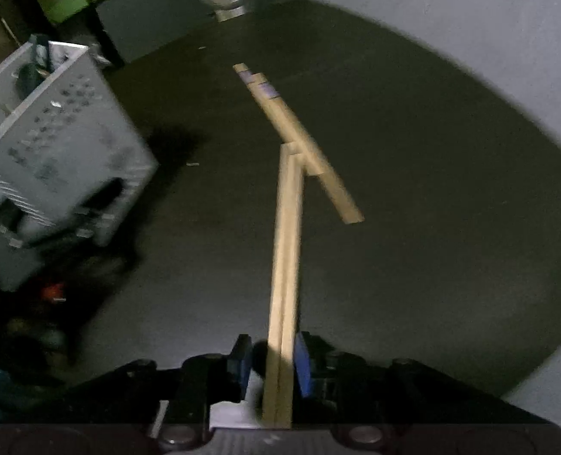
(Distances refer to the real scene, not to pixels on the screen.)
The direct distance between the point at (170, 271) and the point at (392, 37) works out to 426 millimeters.
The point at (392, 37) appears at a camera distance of 383 millimeters.
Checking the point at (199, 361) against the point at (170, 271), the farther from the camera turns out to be the point at (170, 271).
